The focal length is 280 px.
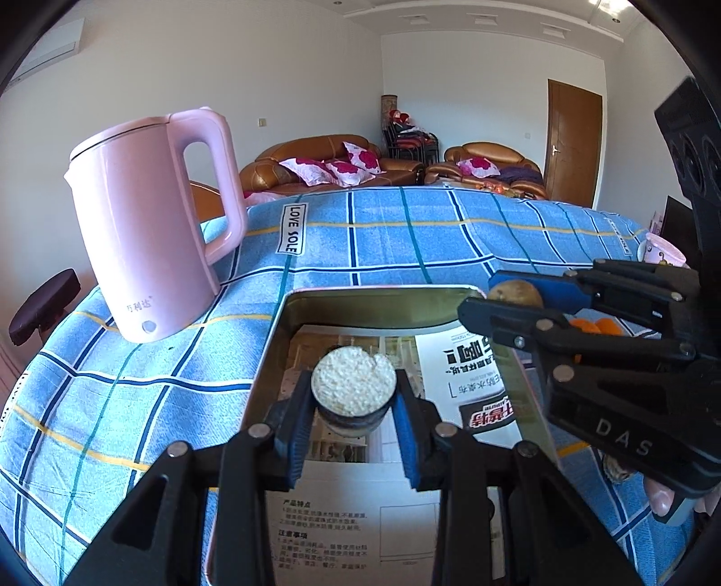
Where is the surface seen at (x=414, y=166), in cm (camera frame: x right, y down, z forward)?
(77.2, -177.3, 305.2)

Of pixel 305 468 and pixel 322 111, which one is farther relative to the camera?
pixel 322 111

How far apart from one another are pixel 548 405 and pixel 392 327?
0.167 m

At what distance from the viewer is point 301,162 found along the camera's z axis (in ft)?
6.789

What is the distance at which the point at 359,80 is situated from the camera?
2.912 metres

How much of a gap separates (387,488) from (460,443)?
83 mm

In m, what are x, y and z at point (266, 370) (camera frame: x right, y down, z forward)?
(-0.050, 0.036, 0.153)

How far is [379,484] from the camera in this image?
0.129 metres

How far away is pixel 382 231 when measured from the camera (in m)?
0.347

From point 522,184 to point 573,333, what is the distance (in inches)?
136.05

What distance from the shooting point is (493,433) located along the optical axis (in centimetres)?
14.2

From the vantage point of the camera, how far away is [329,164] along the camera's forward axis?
7.564ft

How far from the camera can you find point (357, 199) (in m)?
0.377

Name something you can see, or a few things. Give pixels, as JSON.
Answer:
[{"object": "paper-lined tin tray", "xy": [289, 343]}]

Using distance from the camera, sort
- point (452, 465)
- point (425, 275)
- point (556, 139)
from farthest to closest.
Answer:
point (556, 139)
point (425, 275)
point (452, 465)

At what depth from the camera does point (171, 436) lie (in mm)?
142

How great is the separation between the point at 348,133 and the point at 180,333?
371.6 cm

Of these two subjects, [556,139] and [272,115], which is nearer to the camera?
[272,115]
